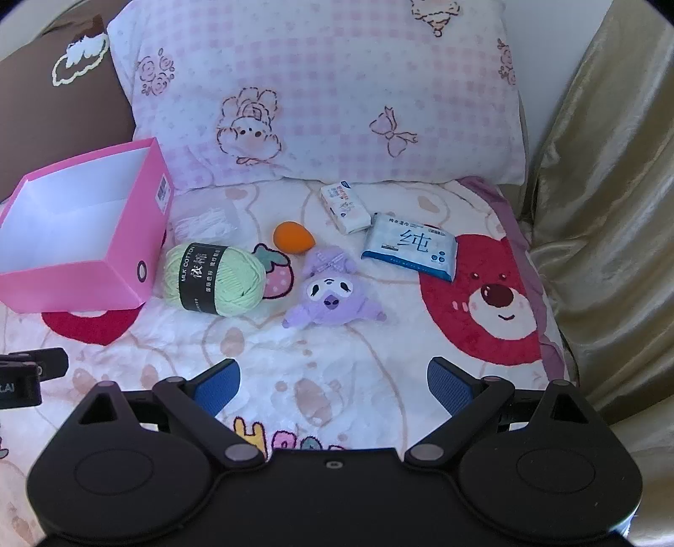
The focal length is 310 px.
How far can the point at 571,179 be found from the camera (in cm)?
57.8

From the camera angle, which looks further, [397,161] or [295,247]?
[397,161]

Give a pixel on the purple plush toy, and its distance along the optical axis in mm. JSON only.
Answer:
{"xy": [330, 294], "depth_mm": 331}

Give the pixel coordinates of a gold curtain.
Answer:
(602, 210)

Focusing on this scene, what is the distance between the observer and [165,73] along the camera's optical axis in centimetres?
32.4

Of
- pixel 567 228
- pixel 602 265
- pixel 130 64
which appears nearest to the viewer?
pixel 130 64

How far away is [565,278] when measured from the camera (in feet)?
1.910

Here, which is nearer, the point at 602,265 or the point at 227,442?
the point at 227,442

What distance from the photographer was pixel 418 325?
352 mm

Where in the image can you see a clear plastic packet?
[206, 221]

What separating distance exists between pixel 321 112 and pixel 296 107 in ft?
0.119

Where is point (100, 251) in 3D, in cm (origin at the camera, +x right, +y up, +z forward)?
(-33.4, 6.0, 36.0)

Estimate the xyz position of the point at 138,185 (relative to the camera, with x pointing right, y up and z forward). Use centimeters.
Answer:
(-22.2, 12.2, 29.5)

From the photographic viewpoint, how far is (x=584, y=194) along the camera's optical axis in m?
0.545

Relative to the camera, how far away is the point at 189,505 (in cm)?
4.0

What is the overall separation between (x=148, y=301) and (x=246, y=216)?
0.174m

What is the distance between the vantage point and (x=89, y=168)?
0.333 m

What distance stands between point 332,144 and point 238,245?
0.193 metres

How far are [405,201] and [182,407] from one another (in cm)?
43.6

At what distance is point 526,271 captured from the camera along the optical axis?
40.6 centimetres

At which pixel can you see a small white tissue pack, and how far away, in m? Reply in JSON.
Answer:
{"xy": [345, 206], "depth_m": 0.412}

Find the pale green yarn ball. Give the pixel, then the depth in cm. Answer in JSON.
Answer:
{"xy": [215, 280], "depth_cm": 29.6}

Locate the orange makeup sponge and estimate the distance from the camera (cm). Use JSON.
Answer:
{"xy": [292, 237], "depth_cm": 37.0}
